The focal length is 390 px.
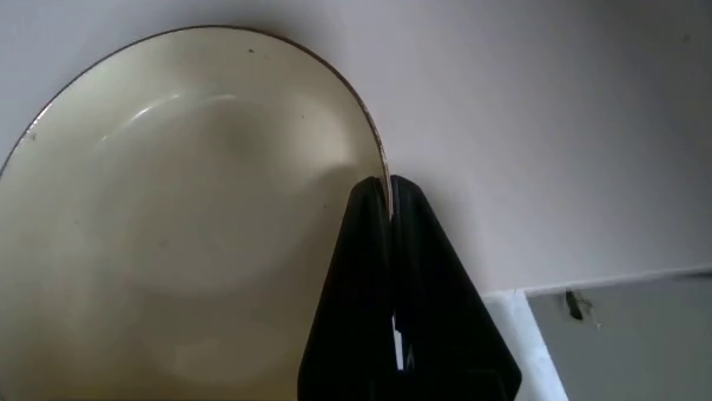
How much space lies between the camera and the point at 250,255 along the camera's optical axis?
159 millimetres

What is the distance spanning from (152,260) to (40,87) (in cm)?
10.9

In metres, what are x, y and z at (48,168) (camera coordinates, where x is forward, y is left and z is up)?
(0.156, 0.124, 0.013)

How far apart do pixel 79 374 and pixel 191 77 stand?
121mm

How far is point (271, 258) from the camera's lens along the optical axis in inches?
6.18

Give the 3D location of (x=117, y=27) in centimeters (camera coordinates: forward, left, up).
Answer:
(19.0, 11.8, 8.5)

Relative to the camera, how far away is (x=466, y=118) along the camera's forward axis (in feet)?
0.517

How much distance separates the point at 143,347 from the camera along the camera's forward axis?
153 millimetres

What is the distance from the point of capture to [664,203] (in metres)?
0.141

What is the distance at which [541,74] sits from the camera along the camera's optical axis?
0.516 feet

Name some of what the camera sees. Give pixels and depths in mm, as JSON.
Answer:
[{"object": "dish", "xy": [183, 223], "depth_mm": 164}]

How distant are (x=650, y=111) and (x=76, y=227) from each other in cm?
23.5

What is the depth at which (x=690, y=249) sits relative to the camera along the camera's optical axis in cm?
13.6

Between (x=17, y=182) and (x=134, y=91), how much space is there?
5.6 cm

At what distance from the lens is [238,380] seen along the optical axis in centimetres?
14.5
